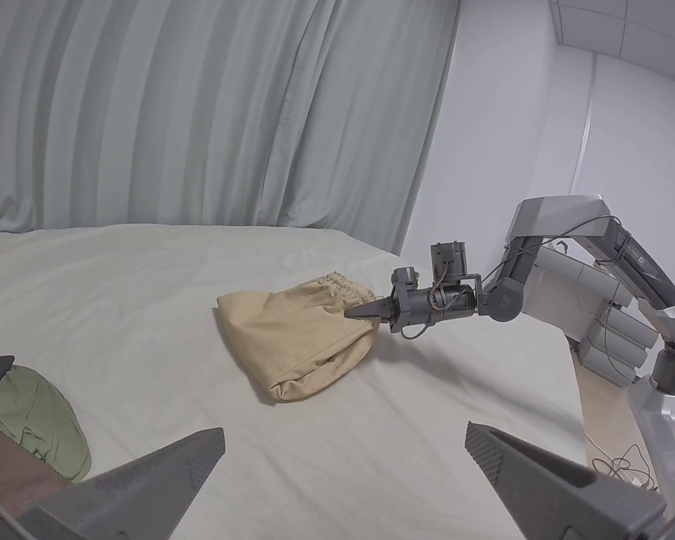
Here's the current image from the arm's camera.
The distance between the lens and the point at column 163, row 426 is 8 in.
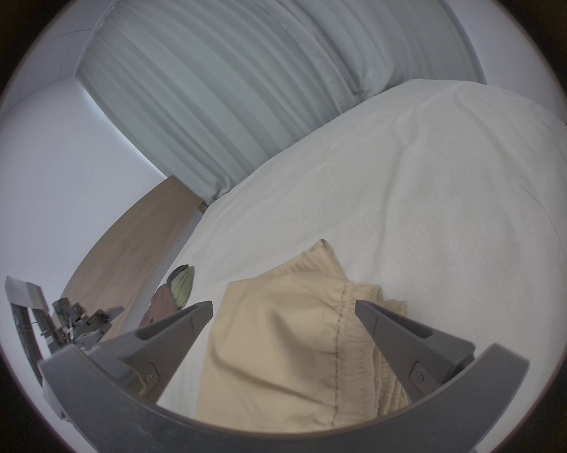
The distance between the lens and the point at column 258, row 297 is 7 in.
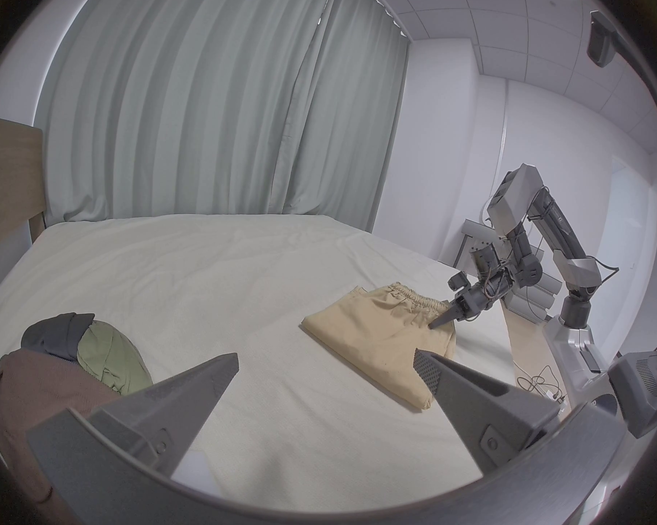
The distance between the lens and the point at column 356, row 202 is 75 in.
